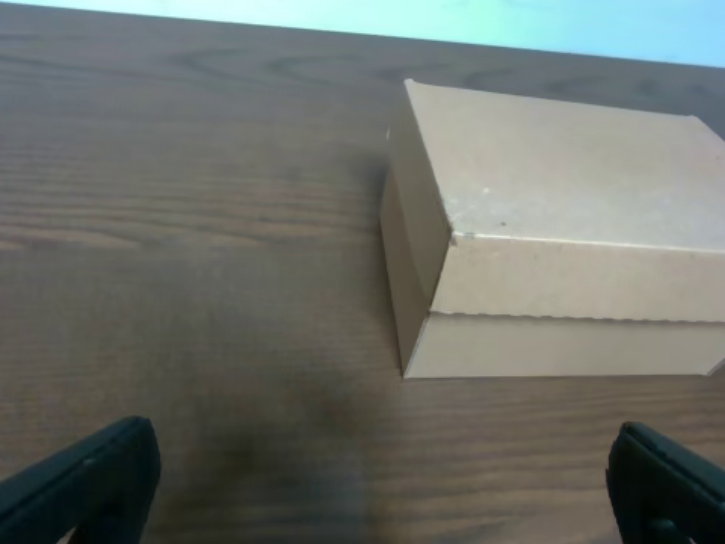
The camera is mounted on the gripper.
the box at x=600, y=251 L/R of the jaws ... right
